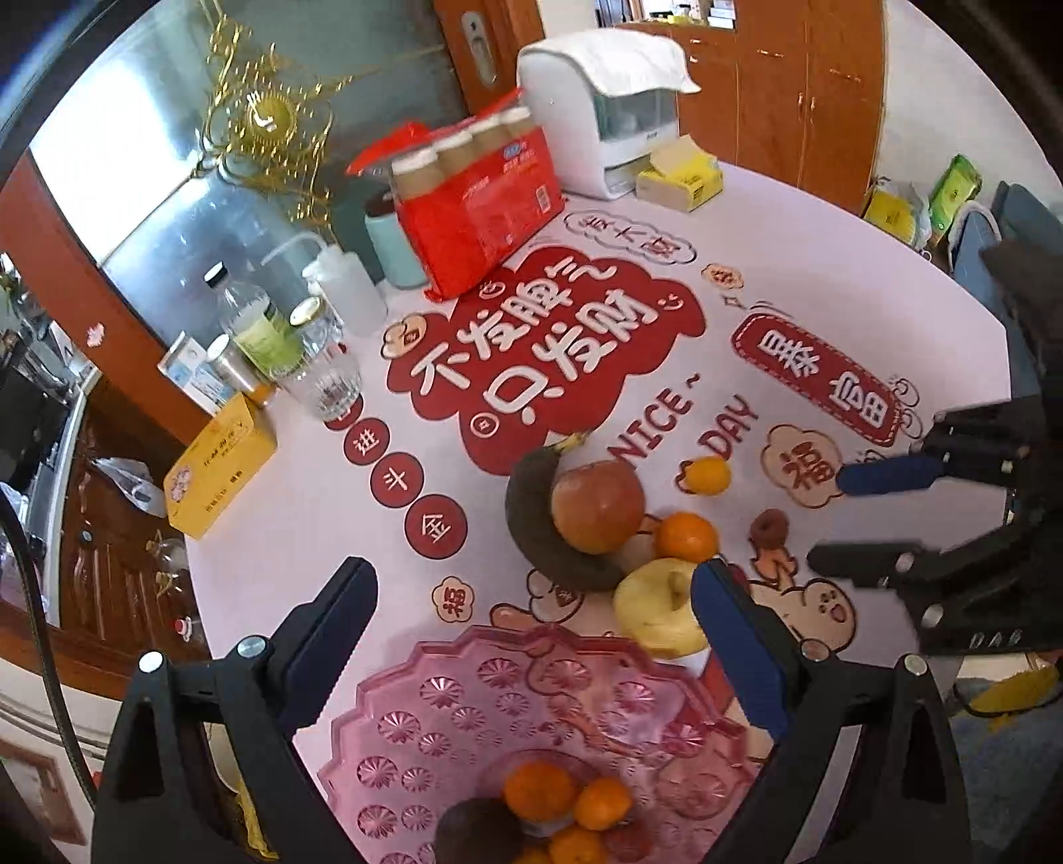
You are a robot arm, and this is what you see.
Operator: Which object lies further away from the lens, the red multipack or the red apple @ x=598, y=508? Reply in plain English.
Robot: Farther: the red multipack
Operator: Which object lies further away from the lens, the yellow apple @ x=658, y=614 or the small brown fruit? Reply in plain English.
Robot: Farther: the small brown fruit
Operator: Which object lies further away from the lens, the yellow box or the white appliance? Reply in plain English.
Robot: Farther: the white appliance
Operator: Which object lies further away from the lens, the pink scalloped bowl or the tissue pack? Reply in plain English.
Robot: Farther: the tissue pack
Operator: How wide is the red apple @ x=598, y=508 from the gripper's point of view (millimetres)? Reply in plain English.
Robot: I'd put it at 66 millimetres.
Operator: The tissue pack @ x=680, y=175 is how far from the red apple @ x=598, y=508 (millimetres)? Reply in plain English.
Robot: Somewhere around 555 millimetres.
